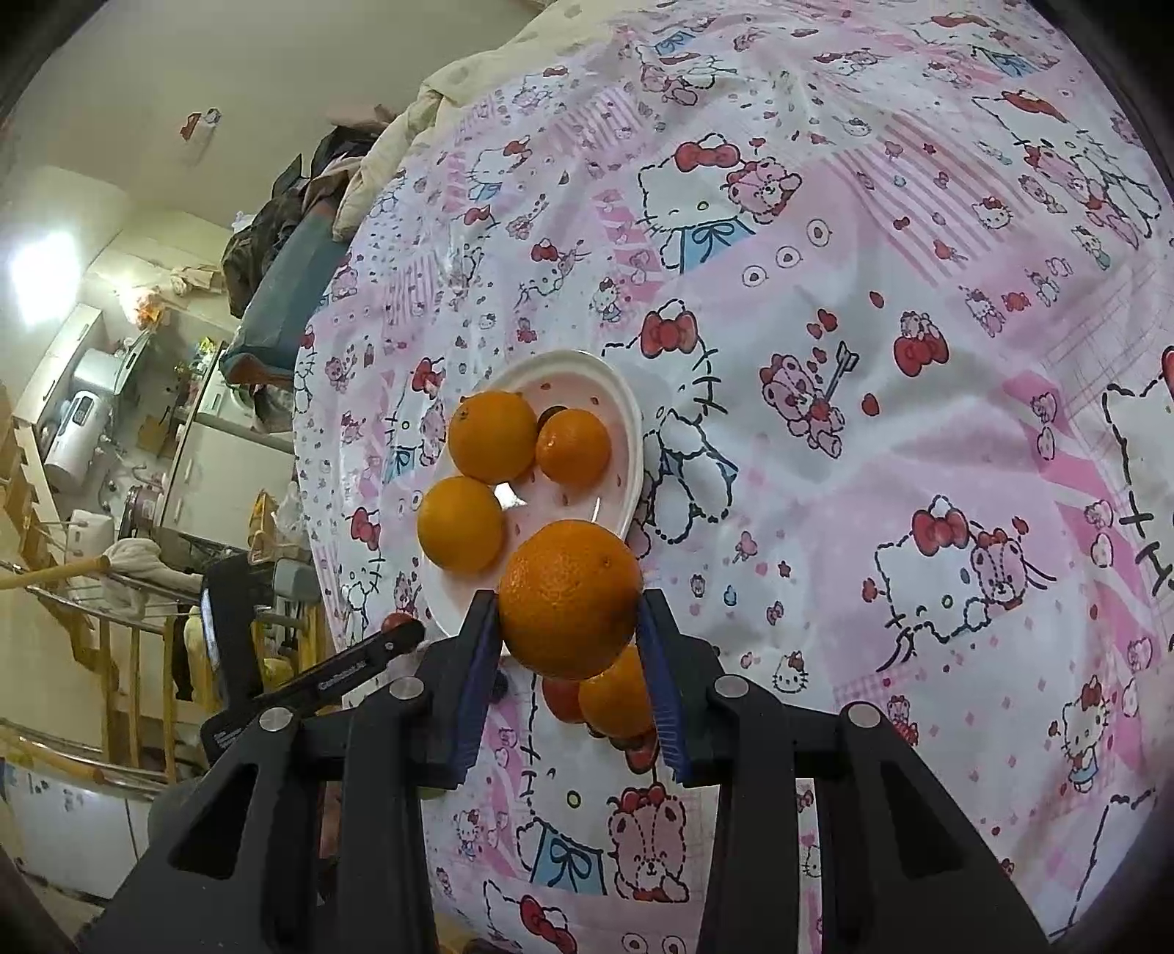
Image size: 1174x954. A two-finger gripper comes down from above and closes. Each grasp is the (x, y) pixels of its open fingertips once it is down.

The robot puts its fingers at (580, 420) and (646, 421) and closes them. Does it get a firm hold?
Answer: No

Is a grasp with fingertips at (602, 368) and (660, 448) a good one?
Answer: No

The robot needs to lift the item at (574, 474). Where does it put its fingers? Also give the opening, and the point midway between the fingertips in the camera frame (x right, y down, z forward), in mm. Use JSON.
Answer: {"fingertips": [[567, 515], [597, 391]], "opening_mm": 75, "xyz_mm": [8, -21, 262]}

